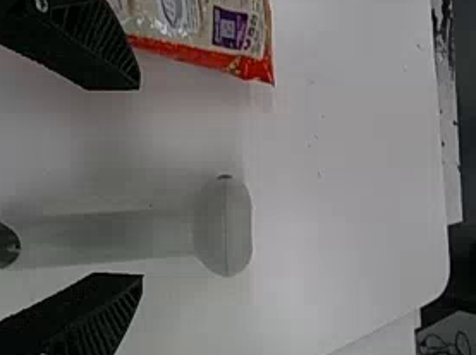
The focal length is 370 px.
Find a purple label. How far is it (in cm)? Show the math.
Location: (231, 21)
Endpoints: (225, 46), (231, 10)
Span in the image = √((231 - 225)² + (46 - 10)²) = 36 px
Real span ≈ 2.5 cm
Depth = focal length × real span / span in the image = 370 × 2.5 / 36 = 25.7 cm
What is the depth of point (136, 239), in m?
0.264
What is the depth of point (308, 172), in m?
0.357
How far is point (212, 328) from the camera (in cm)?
29.8
